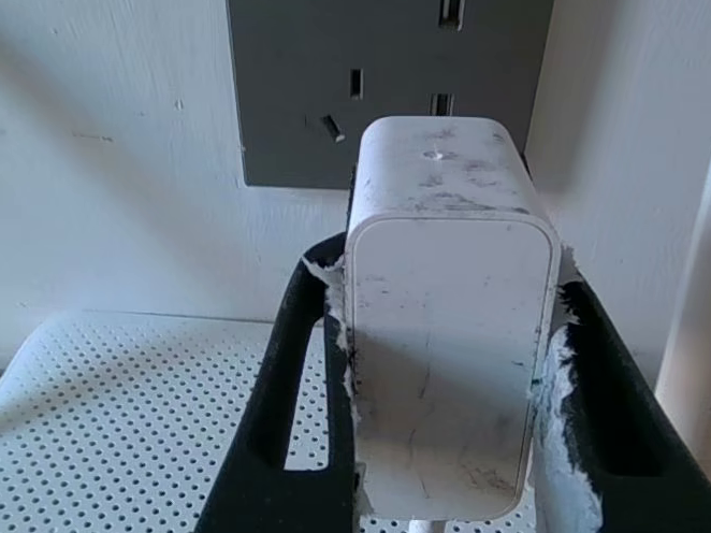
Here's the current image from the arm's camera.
Question: Using pixel coordinates with the origin at the top-left corner, does the router have a larger x value than the socket?
Answer: No

Question: To make the socket bump the router by a sideways shove, should the shove go leftward or rightward, as the camera sees it?
Answer: Leftward

Question: Suppose a depth sensor's output is colored so far things are bright and near things are dark. Which of the router or the adapter shows up brighter?
Answer: The router

Question: Advising a photographer using on-camera flash on two matching objects: which risks being underexposed, the adapter or the socket?
Answer: The socket

